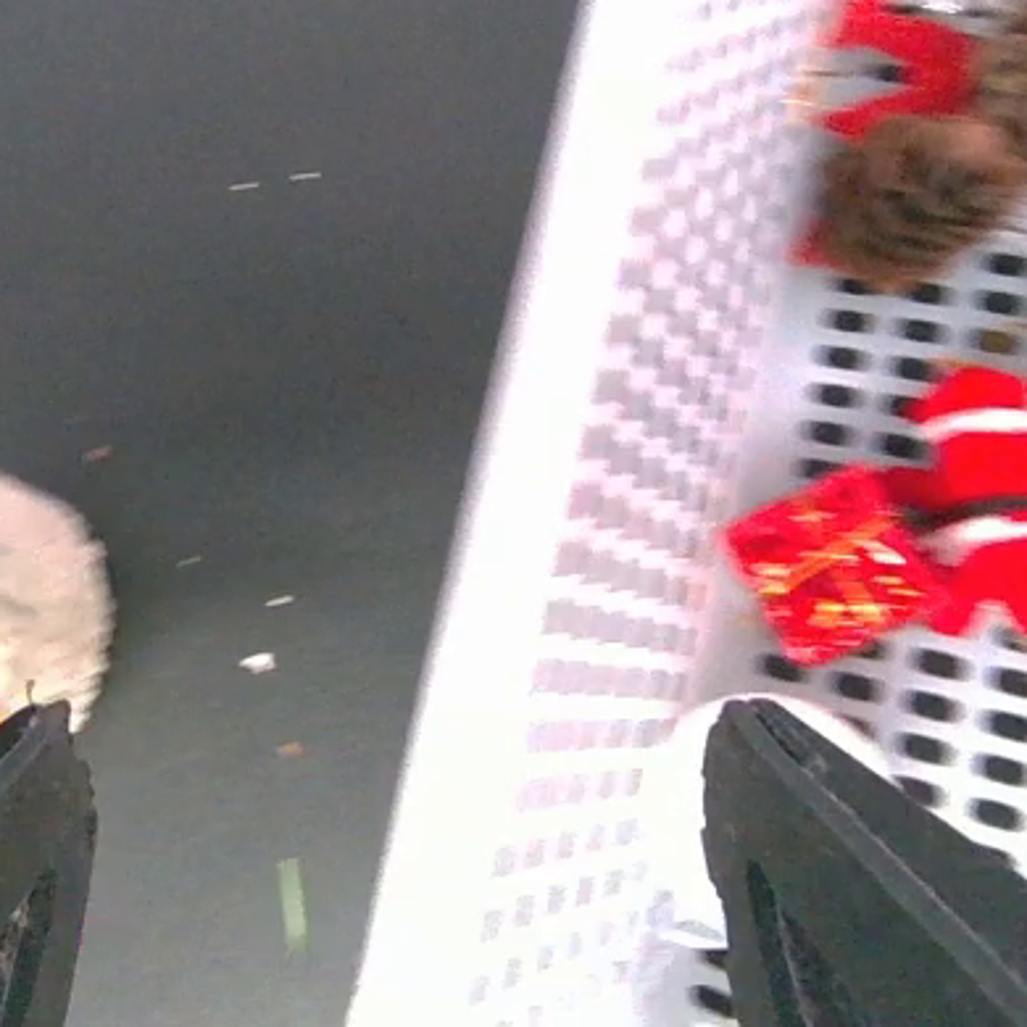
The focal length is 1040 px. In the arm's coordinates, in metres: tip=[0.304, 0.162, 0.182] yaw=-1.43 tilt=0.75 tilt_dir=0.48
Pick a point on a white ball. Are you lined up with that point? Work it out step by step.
White ball: at (680, 817)
Spot straight below the gripper: (539, 715)
Error right in the picture ~ 0.018 m
Error up in the picture ~ -0.026 m
Picture right, in the arm's axes = (cos(yaw), sin(yaw)) = (cos(-1.43), sin(-1.43)) = (0.140, -0.990)
Picture up, in the arm's axes = (-sin(yaw), cos(yaw)) = (0.990, 0.140)
Move = error right * picture right + error up * picture up = 0.018 * (0.140, -0.990) + (-0.026) * (0.990, 0.140) = (-0.023, -0.021) m
Goal = tip + move = (0.304, 0.162) + (-0.023, -0.021) = (0.281, 0.141) m
Distance to move = sqrt((-0.023)**2 + (-0.021)**2) = 0.031 m
Lined up (within 0.02 m)? 0.031 >= 0.02, so no
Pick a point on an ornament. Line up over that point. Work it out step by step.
Ornament: at (1001, 533)
Spot straight below the gripper: (539, 715)
Error right in the picture ~ 0.086 m
Error up in the picture ~ 0.033 m
Picture right, in the arm's axes = (cos(yaw), sin(yaw)) = (cos(-1.43), sin(-1.43)) = (0.140, -0.990)
Picture up, in the arm's axes = (-sin(yaw), cos(yaw)) = (0.990, 0.140)
Move = error right * picture right + error up * picture up = 0.086 * (0.140, -0.990) + 0.033 * (0.990, 0.140) = (0.045, -0.081) m
Goal = tip + move = (0.304, 0.162) + (0.045, -0.081) = (0.349, 0.081) m
Distance to move = sqrt(0.045**2 + (-0.081)**2) = 0.093 m
Lined up before moving (within 0.02 m)? 0.093 >= 0.02, so no
